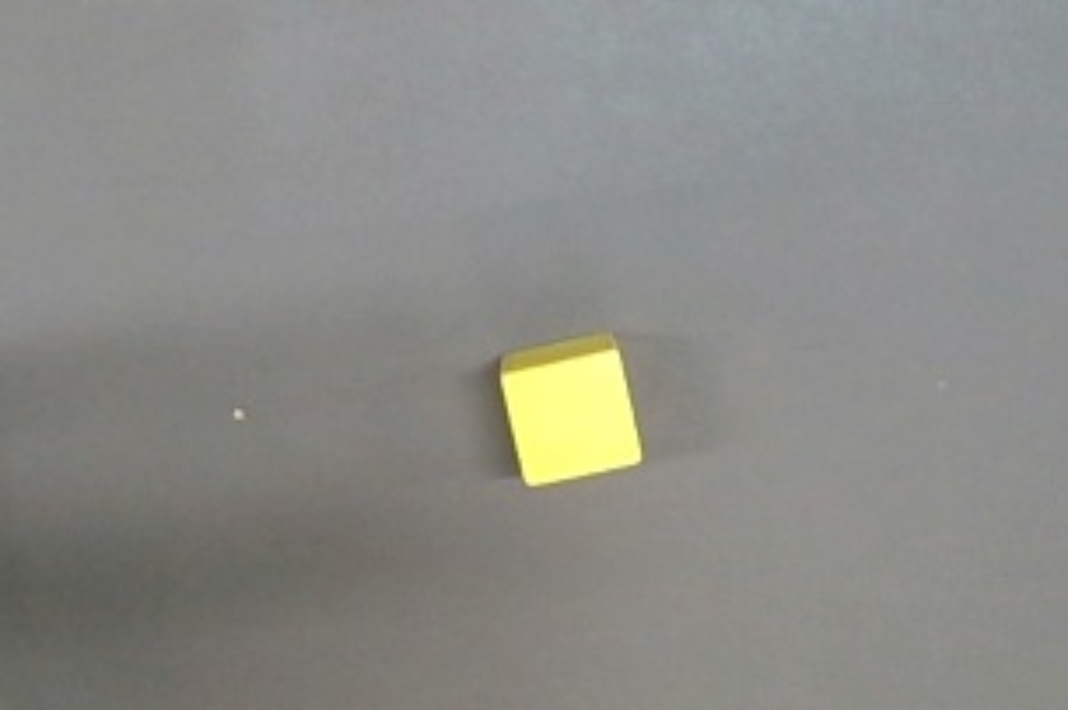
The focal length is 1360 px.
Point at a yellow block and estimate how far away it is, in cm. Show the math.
Pixel: (569, 414)
Endpoints: (555, 345), (586, 478)
Size in the image = √((586 - 555)² + (478 - 345)²) = 137 px
Real size ≈ 5.6 cm
Distance = focal length × real size / size in the image = 1360 × 5.6 / 137 = 55.6 cm
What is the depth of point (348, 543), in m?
0.613
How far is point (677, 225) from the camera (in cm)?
58.7
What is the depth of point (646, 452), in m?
0.602
